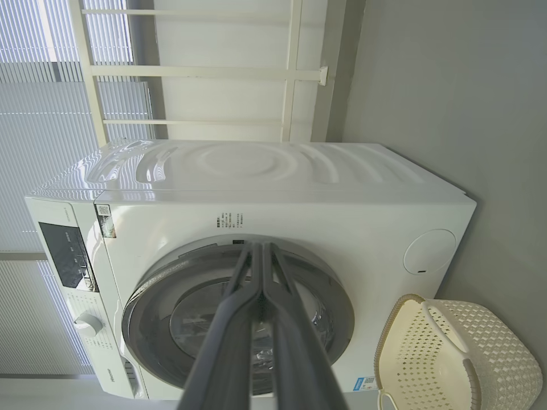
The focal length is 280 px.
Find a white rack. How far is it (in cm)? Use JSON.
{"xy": [290, 74], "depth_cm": 107.5}
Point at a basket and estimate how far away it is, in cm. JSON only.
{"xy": [472, 362], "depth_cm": 34.6}
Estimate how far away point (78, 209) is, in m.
0.441
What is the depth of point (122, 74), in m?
0.944
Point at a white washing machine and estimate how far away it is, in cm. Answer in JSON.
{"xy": [151, 214], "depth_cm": 45.7}
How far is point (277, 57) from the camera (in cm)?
106.3
